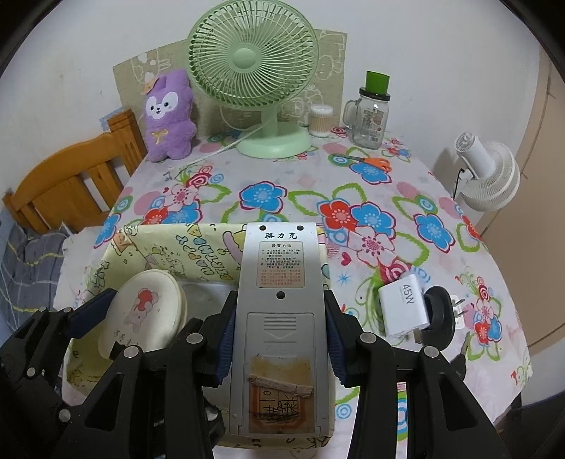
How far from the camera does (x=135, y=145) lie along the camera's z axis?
0.444m

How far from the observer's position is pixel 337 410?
15.3 cm

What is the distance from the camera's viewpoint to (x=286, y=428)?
2.56 inches

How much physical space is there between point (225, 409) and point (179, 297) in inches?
4.87

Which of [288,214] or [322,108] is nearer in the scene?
[288,214]

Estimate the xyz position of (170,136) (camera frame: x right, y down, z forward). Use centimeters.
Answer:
(-24.5, -23.2, 39.6)

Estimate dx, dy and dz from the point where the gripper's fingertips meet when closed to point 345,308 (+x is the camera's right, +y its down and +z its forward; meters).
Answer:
(0.069, 0.036, 0.092)

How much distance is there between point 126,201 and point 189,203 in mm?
161

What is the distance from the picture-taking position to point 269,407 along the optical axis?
0.071 m

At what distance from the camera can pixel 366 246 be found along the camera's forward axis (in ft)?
0.891

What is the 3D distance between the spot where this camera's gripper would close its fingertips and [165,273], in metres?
0.080

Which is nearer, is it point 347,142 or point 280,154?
point 280,154

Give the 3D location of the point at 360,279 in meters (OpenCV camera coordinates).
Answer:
(0.094, 0.044, 0.243)

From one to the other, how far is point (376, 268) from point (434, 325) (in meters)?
0.105

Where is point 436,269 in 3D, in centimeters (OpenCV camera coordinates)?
(21.7, 3.9, 24.3)

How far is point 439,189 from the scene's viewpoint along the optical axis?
0.361 metres

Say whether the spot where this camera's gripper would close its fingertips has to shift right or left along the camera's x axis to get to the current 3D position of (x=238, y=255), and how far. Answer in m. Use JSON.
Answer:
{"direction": "left", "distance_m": 0.038}

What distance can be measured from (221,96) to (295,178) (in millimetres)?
197

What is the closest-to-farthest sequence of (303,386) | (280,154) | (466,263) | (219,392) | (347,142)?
(303,386) → (219,392) → (466,263) → (280,154) → (347,142)

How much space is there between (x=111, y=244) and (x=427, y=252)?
1.259ft

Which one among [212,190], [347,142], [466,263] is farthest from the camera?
[347,142]

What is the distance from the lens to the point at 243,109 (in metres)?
0.327

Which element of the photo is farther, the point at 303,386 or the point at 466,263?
the point at 466,263

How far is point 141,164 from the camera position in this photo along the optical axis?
0.449 meters

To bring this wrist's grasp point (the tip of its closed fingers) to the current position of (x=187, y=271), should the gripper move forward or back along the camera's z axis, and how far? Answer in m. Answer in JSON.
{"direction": "forward", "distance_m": 0.079}

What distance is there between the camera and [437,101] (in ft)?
1.477

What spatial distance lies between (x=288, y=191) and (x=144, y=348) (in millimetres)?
303
